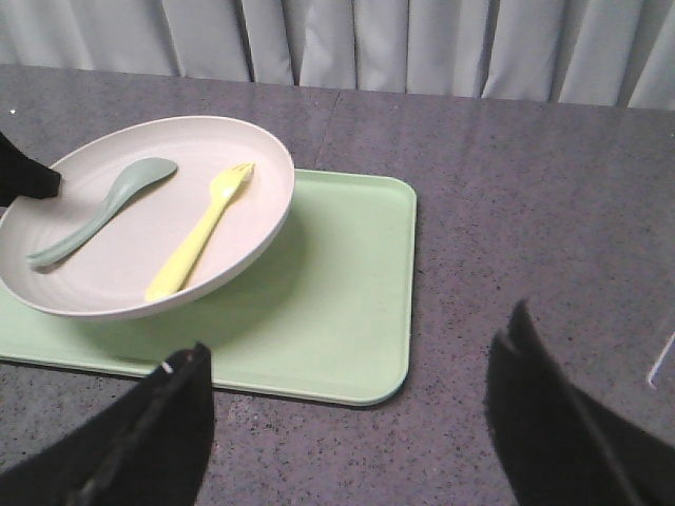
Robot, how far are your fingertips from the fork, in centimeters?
32.1 centimetres
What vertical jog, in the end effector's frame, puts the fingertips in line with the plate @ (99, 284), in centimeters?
down by 10.5 centimetres
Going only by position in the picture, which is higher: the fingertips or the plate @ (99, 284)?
the plate @ (99, 284)
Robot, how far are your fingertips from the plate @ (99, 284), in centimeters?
34.8 centimetres
